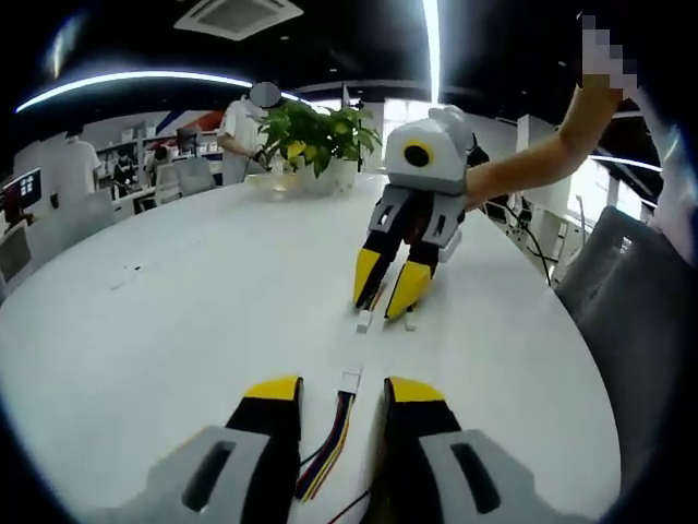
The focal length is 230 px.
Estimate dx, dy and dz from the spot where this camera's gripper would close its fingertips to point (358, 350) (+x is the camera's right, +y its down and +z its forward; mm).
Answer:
(10, 7, 34)

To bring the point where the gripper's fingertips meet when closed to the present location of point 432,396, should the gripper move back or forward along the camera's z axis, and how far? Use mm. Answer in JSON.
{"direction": "back", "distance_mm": 37}

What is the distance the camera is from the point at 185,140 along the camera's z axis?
258.7 centimetres

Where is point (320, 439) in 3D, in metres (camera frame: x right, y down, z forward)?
(-0.014, 0.088, 0.096)

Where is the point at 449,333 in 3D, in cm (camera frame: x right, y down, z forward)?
(8.6, 5.2, 17.4)

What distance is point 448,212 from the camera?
197 mm

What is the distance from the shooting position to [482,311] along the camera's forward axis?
201mm

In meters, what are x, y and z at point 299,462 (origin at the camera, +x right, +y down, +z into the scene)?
(-0.024, 0.094, 0.083)

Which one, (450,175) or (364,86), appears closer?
(450,175)

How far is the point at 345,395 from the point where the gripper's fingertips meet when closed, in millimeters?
22

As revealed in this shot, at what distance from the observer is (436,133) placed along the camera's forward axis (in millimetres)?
162

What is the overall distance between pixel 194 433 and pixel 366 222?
0.44 metres

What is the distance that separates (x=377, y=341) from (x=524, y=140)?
5023mm

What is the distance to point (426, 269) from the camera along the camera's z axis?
0.18 metres

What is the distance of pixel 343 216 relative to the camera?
0.48 m

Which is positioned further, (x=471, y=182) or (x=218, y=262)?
(x=218, y=262)

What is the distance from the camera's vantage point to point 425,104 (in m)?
3.94

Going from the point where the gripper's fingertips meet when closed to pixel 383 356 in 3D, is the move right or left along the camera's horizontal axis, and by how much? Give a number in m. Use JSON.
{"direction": "right", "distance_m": 0.028}

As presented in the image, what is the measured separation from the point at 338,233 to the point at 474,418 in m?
0.34

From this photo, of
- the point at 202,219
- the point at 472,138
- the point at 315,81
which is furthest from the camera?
the point at 315,81

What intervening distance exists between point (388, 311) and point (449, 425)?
115mm

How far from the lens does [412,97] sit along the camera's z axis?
151.89 inches

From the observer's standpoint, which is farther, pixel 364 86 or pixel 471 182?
pixel 364 86

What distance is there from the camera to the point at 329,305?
20.6 cm

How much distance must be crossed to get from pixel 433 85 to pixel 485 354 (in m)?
4.48

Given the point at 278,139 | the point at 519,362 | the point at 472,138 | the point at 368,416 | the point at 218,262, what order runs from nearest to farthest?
1. the point at 368,416
2. the point at 519,362
3. the point at 472,138
4. the point at 218,262
5. the point at 278,139

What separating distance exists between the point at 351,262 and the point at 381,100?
5617 mm
